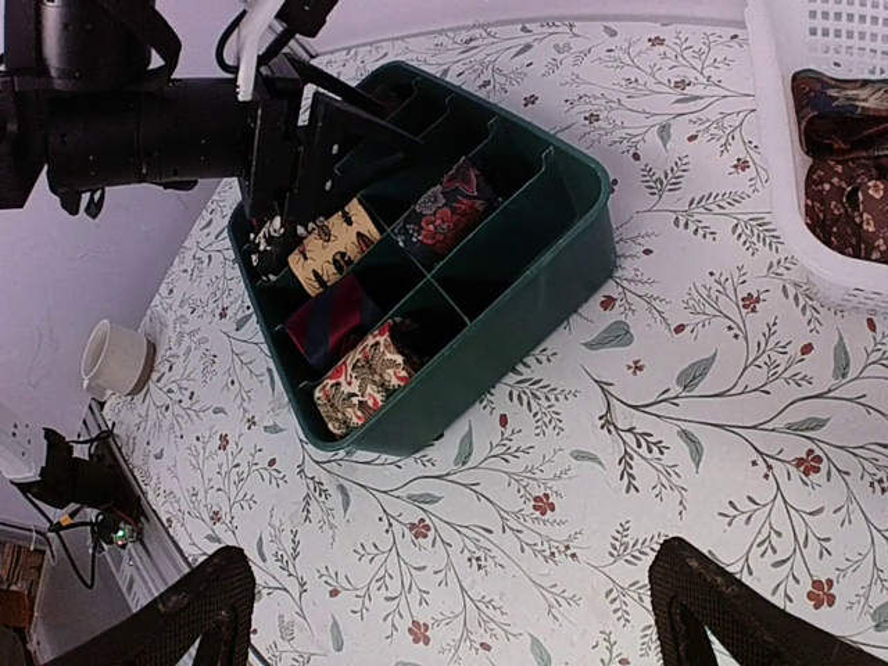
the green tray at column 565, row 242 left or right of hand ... Right
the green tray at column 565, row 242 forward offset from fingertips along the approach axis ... 174 mm
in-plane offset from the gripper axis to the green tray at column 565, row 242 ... 62 mm right and 27 mm up
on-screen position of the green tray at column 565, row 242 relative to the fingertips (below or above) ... Above
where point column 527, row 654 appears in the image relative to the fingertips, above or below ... Below
